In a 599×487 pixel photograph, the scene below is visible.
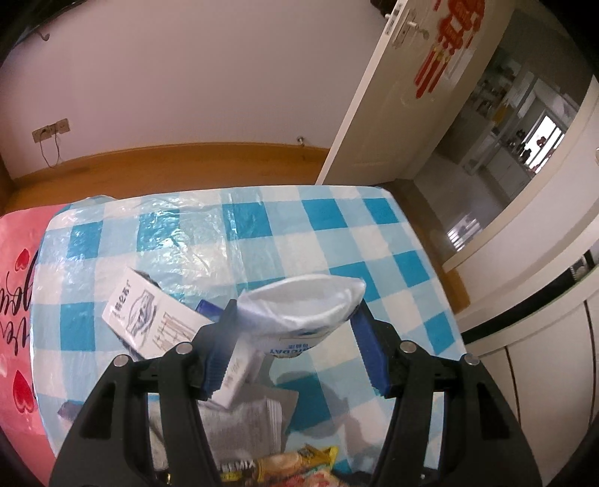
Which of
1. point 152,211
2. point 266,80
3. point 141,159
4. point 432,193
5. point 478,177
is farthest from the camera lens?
point 478,177

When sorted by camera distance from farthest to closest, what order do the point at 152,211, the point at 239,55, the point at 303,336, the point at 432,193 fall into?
1. the point at 432,193
2. the point at 239,55
3. the point at 152,211
4. the point at 303,336

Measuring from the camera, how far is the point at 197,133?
43.93 inches

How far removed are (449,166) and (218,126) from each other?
3141 mm

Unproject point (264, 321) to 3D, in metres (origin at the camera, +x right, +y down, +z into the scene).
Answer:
(-0.015, 0.037, 0.105)

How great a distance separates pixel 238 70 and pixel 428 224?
1569 millimetres

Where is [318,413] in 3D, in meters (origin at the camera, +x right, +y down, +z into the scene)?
(0.022, 0.168, 0.184)

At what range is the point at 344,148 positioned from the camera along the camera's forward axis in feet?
3.225

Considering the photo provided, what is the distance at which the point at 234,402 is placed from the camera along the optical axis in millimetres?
132

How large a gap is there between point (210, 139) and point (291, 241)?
118.7 centimetres

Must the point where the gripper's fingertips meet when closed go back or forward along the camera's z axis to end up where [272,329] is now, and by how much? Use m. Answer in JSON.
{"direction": "back", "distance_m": 0.027}

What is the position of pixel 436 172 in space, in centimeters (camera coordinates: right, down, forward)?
(174.0, -89.2, 236.6)

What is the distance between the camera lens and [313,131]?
4.345 ft

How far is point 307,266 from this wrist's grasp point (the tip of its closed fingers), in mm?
144

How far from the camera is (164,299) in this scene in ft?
0.494

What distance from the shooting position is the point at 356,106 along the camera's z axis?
0.801m

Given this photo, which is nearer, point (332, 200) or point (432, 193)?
point (332, 200)

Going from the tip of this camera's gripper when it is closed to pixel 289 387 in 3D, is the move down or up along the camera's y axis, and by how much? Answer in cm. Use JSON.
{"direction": "down", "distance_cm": 10.5}

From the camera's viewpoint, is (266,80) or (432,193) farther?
(432,193)

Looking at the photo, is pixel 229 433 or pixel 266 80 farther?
pixel 266 80

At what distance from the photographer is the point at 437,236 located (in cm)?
144.1

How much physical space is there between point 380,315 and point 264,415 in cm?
18.6

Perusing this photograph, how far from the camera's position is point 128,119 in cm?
86.1

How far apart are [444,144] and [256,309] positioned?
12.477 ft

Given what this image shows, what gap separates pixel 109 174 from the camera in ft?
3.156

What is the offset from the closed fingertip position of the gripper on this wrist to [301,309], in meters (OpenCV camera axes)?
(0.003, -0.004, -0.024)

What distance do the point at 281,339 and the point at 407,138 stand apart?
1447 millimetres
